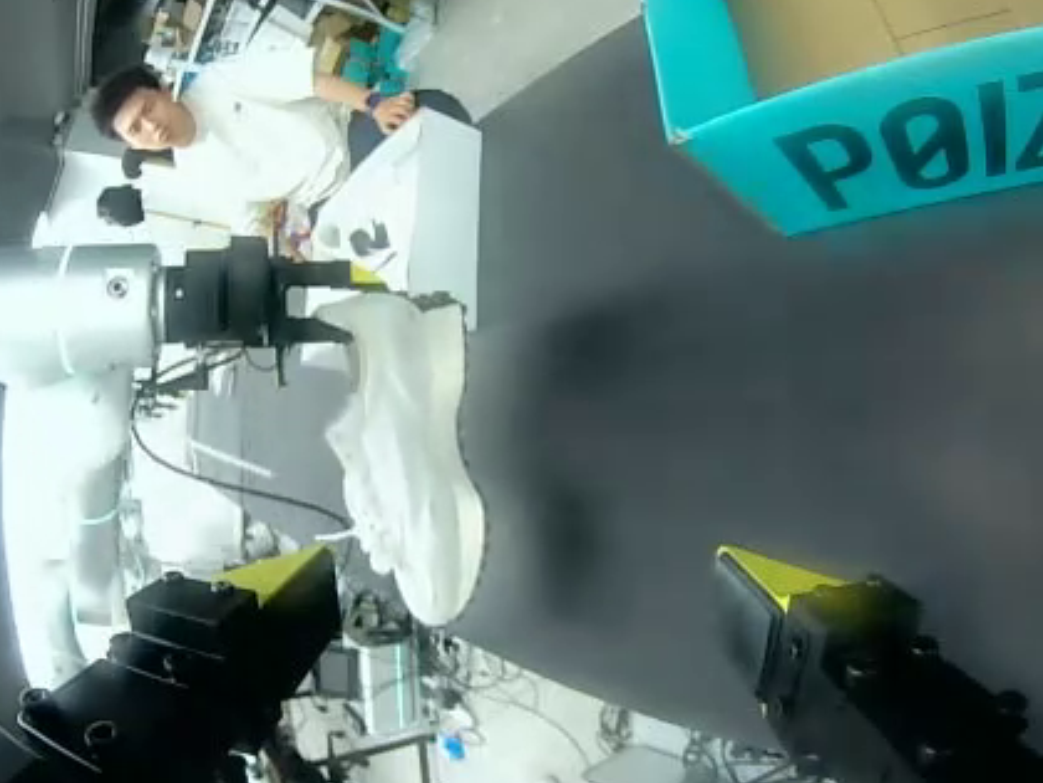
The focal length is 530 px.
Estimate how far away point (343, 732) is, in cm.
253.3
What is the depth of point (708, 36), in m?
0.333
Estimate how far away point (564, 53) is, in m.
1.800
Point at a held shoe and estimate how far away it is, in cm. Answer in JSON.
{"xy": [406, 461], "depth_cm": 39.6}
